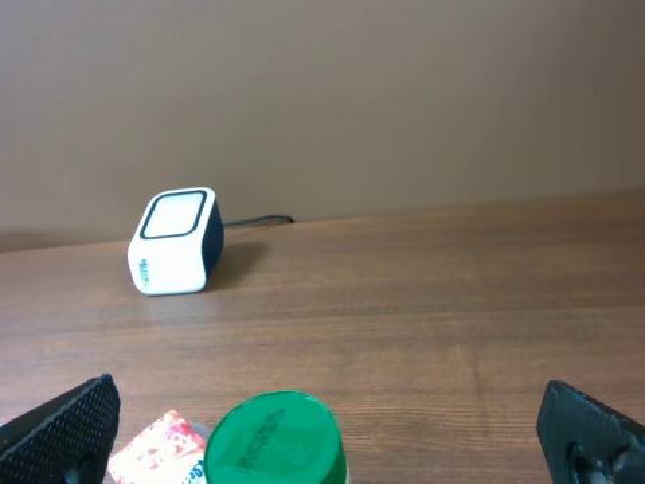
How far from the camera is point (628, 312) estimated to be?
1.216ft

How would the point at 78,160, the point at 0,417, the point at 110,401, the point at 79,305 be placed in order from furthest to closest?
the point at 78,160 > the point at 79,305 > the point at 0,417 > the point at 110,401

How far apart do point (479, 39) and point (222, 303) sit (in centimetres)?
42.9

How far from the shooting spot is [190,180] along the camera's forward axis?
2.084 ft

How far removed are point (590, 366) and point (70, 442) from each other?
35.4 cm

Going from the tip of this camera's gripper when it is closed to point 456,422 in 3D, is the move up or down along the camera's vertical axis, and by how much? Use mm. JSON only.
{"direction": "down", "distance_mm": 90}

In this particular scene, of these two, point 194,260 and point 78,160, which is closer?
point 194,260

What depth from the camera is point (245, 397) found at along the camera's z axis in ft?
1.15

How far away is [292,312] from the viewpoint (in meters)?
0.44

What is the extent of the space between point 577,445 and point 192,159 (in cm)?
60.8

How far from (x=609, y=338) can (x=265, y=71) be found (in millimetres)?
472

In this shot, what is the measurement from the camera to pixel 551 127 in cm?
55.3

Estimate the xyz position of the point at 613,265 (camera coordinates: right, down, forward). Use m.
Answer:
(0.295, 0.024, 0.435)

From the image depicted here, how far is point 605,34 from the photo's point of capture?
49.8 centimetres

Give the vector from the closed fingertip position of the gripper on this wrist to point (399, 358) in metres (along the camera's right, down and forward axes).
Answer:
(0.063, 0.063, 0.269)

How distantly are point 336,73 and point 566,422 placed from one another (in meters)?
0.53

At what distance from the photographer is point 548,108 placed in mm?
543

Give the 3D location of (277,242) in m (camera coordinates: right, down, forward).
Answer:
(-0.061, 0.001, 0.596)

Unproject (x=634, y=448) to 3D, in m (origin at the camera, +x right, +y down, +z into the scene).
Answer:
(0.048, 0.032, 0.066)

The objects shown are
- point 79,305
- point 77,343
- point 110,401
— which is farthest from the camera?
point 79,305

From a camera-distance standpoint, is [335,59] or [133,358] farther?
[335,59]

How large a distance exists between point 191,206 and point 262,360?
9.35 inches

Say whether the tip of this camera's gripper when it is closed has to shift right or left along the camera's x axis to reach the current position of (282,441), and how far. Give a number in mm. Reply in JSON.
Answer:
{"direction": "left", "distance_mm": 20}

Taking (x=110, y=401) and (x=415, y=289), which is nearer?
(x=110, y=401)

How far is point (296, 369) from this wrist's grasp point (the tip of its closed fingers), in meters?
0.29

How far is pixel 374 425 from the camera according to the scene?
307mm

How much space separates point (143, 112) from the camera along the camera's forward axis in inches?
23.36
